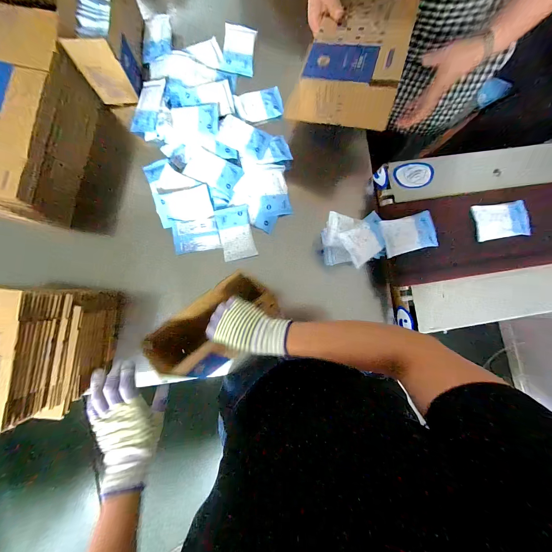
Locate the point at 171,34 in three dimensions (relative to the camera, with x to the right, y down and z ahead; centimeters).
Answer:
(-29.5, -68.2, 68.7)

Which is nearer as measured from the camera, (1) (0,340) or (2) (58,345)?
(1) (0,340)

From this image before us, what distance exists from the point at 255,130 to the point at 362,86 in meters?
0.328

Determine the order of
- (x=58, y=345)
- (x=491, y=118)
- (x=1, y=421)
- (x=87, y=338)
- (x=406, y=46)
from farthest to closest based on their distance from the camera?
(x=491, y=118) > (x=87, y=338) > (x=58, y=345) > (x=406, y=46) > (x=1, y=421)

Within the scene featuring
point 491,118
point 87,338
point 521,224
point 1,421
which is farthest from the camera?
point 491,118

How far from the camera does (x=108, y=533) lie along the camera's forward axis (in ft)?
1.066

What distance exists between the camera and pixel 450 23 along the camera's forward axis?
0.547 m

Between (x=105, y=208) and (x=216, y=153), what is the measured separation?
0.410 metres

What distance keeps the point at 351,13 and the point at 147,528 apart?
94.9 cm

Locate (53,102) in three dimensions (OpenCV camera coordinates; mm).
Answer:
(-512, -398, 560)

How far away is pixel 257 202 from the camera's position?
0.648m

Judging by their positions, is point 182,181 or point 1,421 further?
point 182,181

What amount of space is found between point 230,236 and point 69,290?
0.351 m

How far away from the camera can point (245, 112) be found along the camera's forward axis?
0.686 meters

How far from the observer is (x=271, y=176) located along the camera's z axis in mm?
649

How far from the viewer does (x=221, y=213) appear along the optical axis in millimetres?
646

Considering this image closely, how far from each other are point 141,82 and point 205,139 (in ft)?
0.849

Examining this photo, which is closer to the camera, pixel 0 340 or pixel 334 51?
pixel 0 340

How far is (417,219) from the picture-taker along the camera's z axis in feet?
1.913

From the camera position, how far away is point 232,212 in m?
0.632

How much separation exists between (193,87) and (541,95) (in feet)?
4.240

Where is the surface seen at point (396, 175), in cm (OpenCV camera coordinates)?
(30.1, -25.1, 60.9)

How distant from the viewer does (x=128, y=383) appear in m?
0.383
